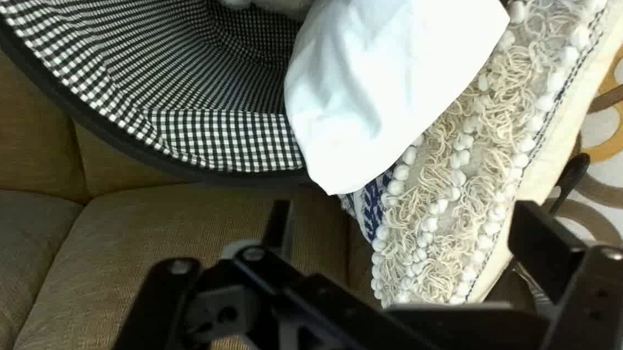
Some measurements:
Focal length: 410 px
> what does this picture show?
it shows a view from above of a brown couch with a checkered-lined basket, a white cloth and a fringed cream textile on it, with parts of a black gripper at the bottom.
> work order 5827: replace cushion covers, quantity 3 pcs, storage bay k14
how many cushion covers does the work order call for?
the work order calls for 3 pcs.
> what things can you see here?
couch, checkered-lined basket, white cloth, tasseled textile, patterned rug, black gripper
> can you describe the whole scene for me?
a black gripper is looking down at a brownish couch. a dark-rimmed basket with a black and white checkered lining sits at the upper left, with a white cloth beside it overlapping its edge. to the right there's a cream textile with shaggy tassels and pom-poms, and a patterned rug shows at the far right.
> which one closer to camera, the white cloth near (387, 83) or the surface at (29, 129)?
white cloth near (387, 83)
